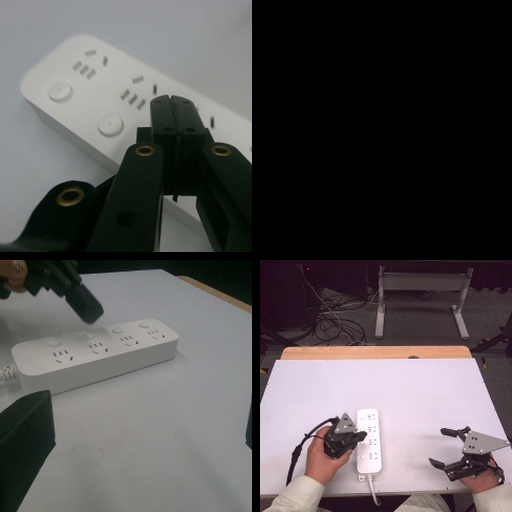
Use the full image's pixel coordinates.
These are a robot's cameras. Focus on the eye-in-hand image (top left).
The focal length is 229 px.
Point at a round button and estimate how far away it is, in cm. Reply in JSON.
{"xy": [110, 126], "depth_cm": 13.6}
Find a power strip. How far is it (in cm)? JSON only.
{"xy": [84, 83], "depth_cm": 15.1}
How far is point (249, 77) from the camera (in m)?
0.193
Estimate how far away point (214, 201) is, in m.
0.071
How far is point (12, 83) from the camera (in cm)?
18.9
